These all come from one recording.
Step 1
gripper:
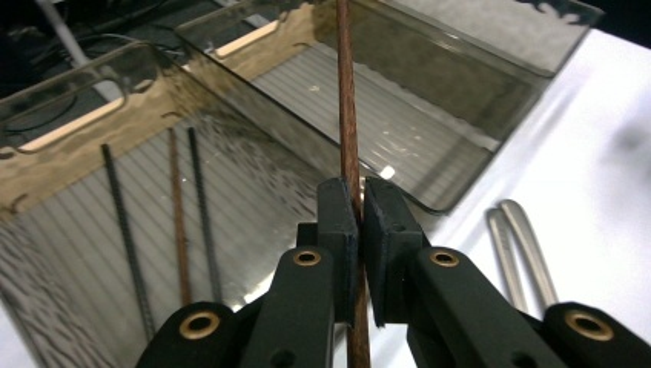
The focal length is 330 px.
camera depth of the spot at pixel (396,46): 0.320 m
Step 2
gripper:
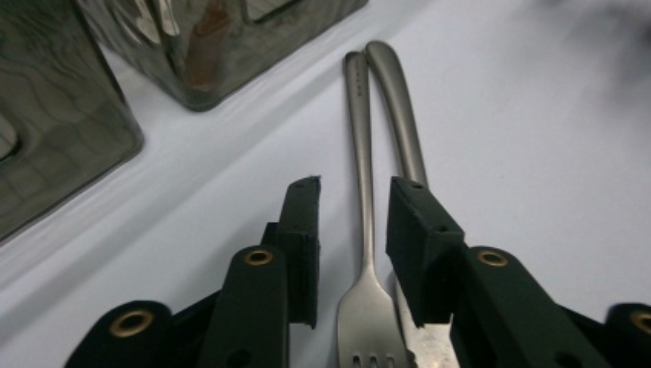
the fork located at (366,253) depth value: 0.135 m
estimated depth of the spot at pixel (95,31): 0.171 m
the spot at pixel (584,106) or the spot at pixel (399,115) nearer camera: the spot at pixel (399,115)
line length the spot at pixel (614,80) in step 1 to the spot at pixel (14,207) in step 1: 0.609 m
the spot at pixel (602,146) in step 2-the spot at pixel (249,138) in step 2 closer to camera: the spot at pixel (249,138) in step 2
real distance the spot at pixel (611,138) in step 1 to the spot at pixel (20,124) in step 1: 0.517 m
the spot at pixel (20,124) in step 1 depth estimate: 0.235 m
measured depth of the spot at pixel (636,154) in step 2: 0.183 m
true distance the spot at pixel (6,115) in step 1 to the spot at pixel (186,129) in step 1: 0.122 m
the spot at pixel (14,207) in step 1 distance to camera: 0.254 m
